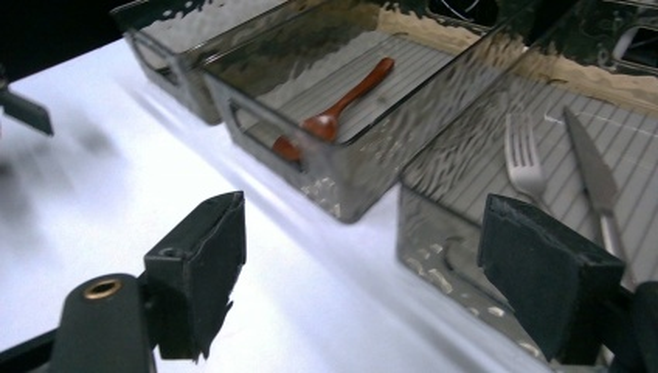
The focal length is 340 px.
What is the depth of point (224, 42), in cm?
28.8
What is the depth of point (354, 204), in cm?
22.8
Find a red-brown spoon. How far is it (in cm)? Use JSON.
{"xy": [323, 126], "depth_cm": 28.4}
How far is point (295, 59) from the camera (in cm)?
34.2
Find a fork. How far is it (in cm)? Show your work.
Pixel: (523, 159)
Edges: (508, 169), (538, 161)
Apparent size = sqrt((538 - 508)^2 + (169 - 161)^2) = 31 px
Actual size: about 2.4 cm
Depth = focal length * actual size / apparent size = 340 * 2.4 / 31 = 26.3 cm
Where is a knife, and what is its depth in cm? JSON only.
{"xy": [593, 170], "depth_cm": 24.3}
